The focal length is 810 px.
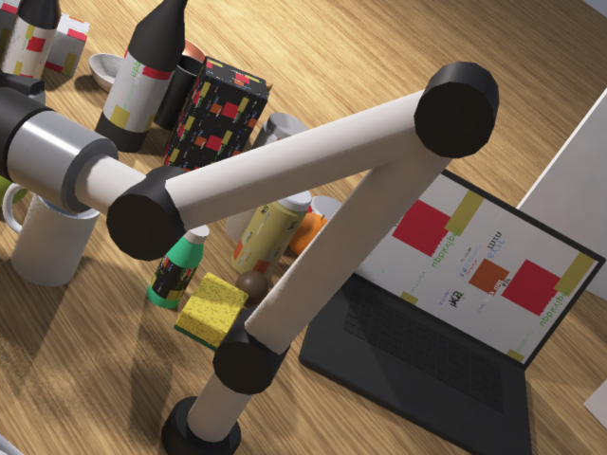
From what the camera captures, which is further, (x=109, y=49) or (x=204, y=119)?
(x=109, y=49)

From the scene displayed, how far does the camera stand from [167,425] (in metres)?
0.844

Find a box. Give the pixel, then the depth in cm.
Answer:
(215, 116), 123.0 cm

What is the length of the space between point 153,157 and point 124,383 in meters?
0.482

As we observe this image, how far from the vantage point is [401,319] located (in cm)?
122.6

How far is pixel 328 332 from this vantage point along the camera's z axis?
3.661 feet

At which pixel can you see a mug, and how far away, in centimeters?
(47, 240), 91.3 centimeters

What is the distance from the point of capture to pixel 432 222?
1212 millimetres

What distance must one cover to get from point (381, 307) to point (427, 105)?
2.132ft

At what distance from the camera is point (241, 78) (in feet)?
4.067

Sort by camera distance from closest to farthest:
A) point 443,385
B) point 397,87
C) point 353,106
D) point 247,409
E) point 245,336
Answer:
point 245,336 → point 247,409 → point 443,385 → point 353,106 → point 397,87

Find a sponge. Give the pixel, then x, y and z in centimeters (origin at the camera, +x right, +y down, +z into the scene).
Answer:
(211,311), at (-11.4, 10.4, 100.1)

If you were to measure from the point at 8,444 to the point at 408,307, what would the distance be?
30.65 inches

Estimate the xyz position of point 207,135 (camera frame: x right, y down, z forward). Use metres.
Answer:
(-0.148, -0.143, 1.247)

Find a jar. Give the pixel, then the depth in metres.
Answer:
[269, 234], 1.097 metres

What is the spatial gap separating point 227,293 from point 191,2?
41.37 inches

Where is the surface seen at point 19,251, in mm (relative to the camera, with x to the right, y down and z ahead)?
(-328, 28, 938)

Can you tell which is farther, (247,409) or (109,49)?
(109,49)

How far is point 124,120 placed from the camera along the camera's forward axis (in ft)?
4.002

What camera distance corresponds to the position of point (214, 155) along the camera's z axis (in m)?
1.270

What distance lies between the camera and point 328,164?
0.641m
